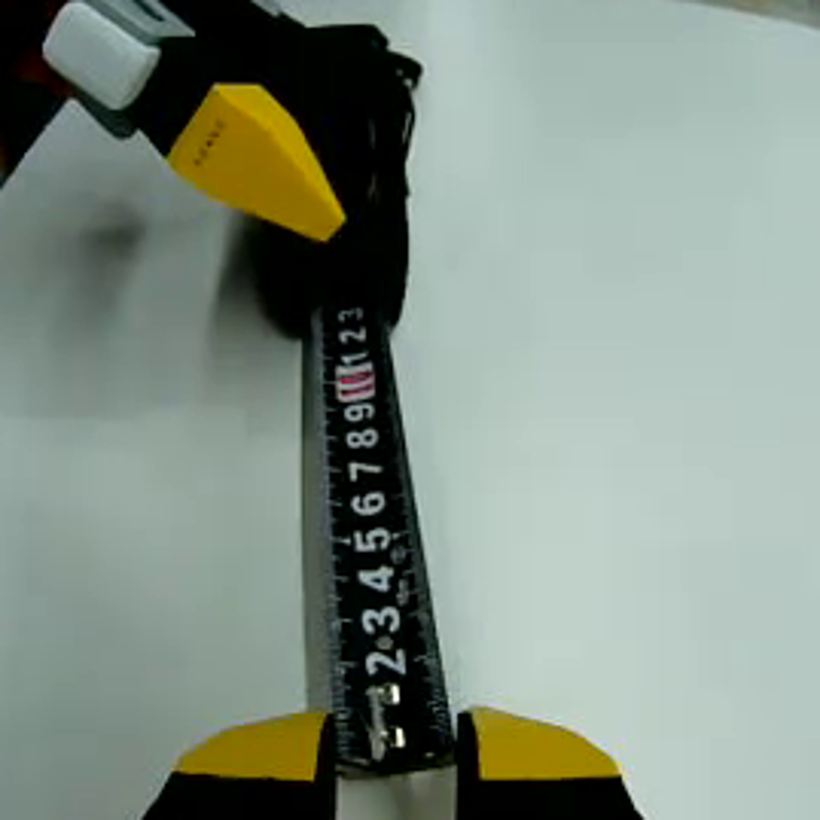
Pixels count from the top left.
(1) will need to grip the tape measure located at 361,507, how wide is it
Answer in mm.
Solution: Measured across, the tape measure located at 361,507 comes to 24 mm.
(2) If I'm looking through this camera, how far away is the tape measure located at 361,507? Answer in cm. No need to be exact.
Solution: From the viewpoint of this photo, the tape measure located at 361,507 is 14 cm away.
